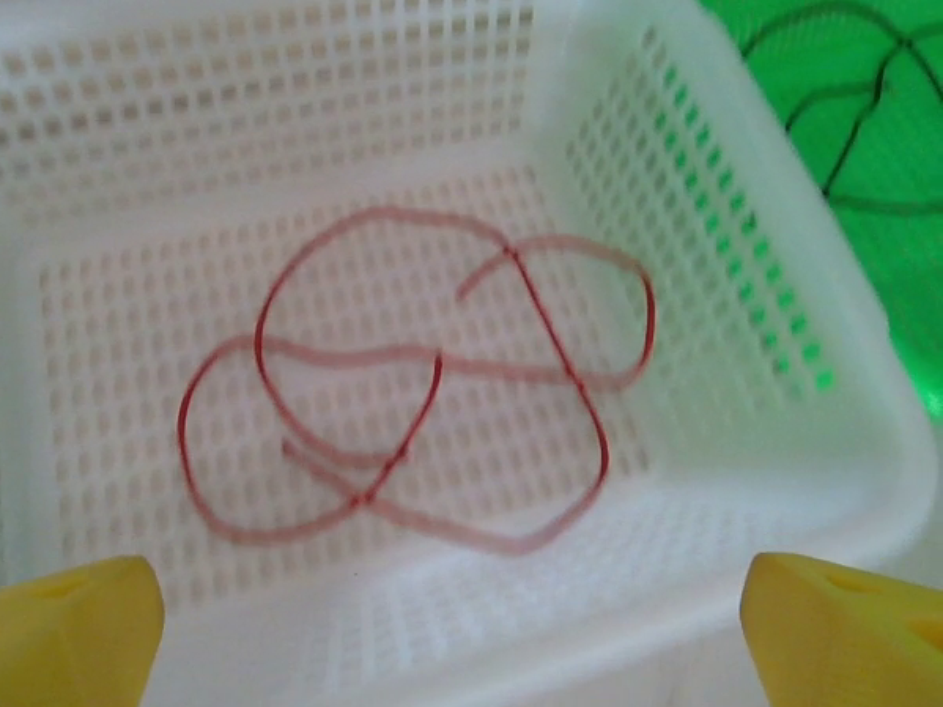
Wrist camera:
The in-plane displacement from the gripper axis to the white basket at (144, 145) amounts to 136 mm to the left and 39 mm up.
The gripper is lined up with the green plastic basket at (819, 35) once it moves 216 mm to the right and 87 mm up.
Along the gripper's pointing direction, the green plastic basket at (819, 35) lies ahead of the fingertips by 334 mm.
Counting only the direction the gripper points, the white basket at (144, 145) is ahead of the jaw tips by 219 mm.
